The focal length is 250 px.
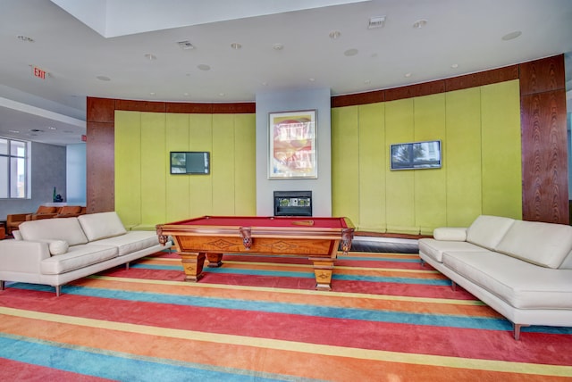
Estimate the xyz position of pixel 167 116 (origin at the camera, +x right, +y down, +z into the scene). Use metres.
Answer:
(-3.25, -2.04, 6.73)

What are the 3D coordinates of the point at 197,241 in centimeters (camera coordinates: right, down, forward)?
(-115, 66, 321)

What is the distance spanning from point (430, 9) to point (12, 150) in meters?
14.8

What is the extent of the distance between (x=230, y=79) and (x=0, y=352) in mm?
5114

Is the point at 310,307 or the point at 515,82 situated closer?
the point at 310,307

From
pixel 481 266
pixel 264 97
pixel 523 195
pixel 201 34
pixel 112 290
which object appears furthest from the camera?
pixel 264 97

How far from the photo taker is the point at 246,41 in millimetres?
3885

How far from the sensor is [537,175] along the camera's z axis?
177 inches

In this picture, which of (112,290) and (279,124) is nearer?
(112,290)

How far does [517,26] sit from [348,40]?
2380mm

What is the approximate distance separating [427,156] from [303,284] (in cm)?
424

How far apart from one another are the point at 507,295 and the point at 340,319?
1.40 meters

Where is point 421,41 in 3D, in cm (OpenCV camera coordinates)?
(216, -239, 391)

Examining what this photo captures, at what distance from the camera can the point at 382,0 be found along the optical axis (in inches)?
120

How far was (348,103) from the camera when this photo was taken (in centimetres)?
628

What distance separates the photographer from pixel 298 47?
13.4ft

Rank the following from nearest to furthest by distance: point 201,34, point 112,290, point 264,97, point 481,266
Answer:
point 481,266 < point 112,290 < point 201,34 < point 264,97

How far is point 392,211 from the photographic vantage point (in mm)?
5879

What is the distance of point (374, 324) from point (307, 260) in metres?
2.05

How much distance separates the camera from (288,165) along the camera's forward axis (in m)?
6.00

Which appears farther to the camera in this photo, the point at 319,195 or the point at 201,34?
the point at 319,195

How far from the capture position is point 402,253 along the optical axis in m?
4.66

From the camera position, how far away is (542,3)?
10.2 feet
